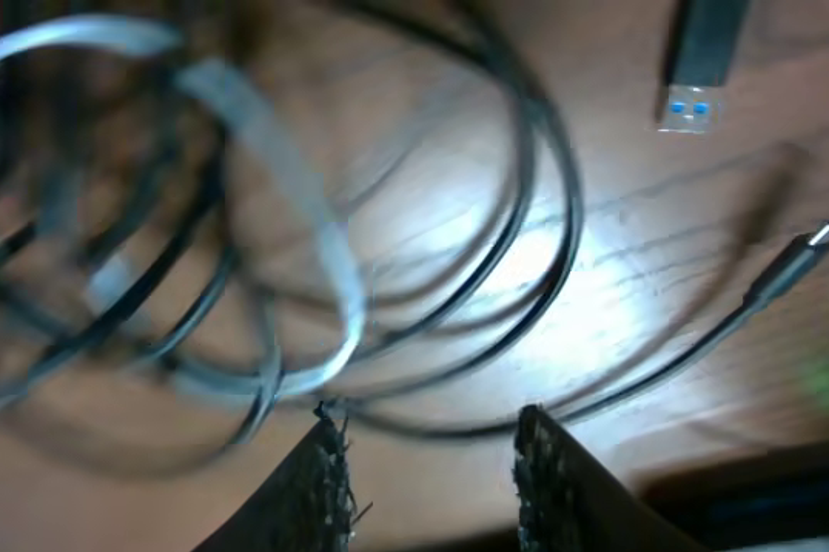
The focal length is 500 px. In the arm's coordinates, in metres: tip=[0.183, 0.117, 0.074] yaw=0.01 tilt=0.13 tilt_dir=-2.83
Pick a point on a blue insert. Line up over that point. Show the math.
Blue insert: at (678, 108)
Going straight down, the gripper lands at: (451, 262)
Offset right in the picture ≈ 0.063 m
Offset up in the picture ≈ 0.053 m
Picture right, in the arm's axes = (cos(yaw), sin(yaw)) = (cos(0.01), sin(0.01)) = (1.000, 0.010)
Picture up, in the arm's axes = (-sin(yaw), cos(yaw)) = (-0.010, 1.000)
Move = offset right * picture right + offset up * picture up = 0.063 * (1.000, 0.010) + 0.053 * (-0.010, 1.000) = (0.062, 0.054) m
Goal = tip + move = (0.183, 0.117) + (0.062, 0.054) = (0.245, 0.171) m
Distance to move = sqrt(0.062^2 + 0.054^2) = 0.082 m
Already lined up (within 0.02 m)? 0.082 >= 0.02, so no
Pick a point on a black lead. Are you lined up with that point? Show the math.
Black lead: at (795, 264)
Going straight down, the gripper lands at: (451, 262)
Offset right in the picture ≈ 0.108 m
Offset up in the picture ≈ 0.008 m
Picture right, in the arm's axes = (cos(yaw), sin(yaw)) = (cos(0.01), sin(0.01)) = (1.000, 0.010)
Picture up, in the arm's axes = (-sin(yaw), cos(yaw)) = (-0.010, 1.000)
Move = offset right * picture right + offset up * picture up = 0.108 * (1.000, 0.010) + 0.008 * (-0.010, 1.000) = (0.108, 0.009) m
Goal = tip + move = (0.183, 0.117) + (0.108, 0.009) = (0.291, 0.126) m
Distance to move = sqrt(0.108^2 + 0.009^2) = 0.108 m
Lined up (within 0.02 m)? 0.108 >= 0.02, so no
